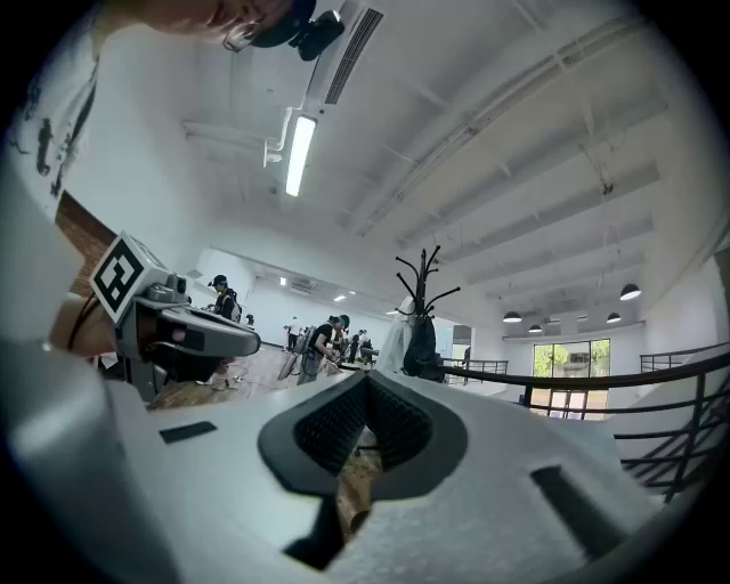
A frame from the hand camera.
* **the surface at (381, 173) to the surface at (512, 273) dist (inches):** 165.1
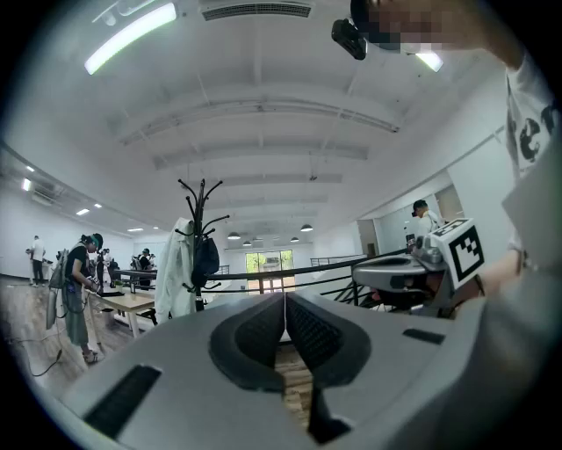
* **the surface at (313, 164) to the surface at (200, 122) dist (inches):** 115.7
